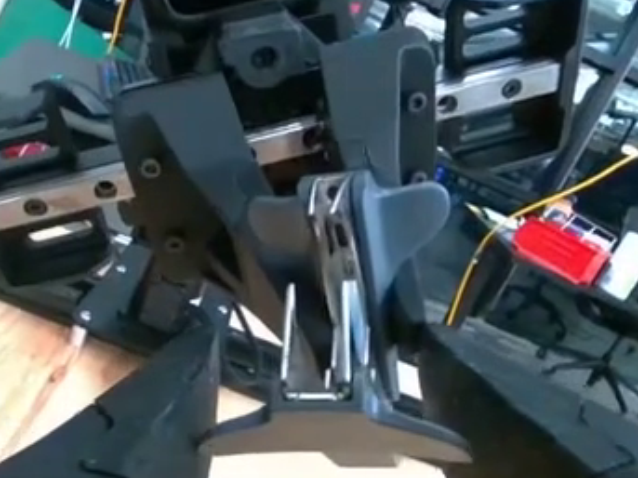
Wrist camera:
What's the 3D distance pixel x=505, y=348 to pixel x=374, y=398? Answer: About 3633 mm.
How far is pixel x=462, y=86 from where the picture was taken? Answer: About 176 mm.
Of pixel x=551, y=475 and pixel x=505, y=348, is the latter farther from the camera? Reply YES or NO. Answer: YES.
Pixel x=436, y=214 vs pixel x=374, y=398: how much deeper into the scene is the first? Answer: About 21 mm.
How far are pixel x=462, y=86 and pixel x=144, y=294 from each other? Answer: About 384 mm.
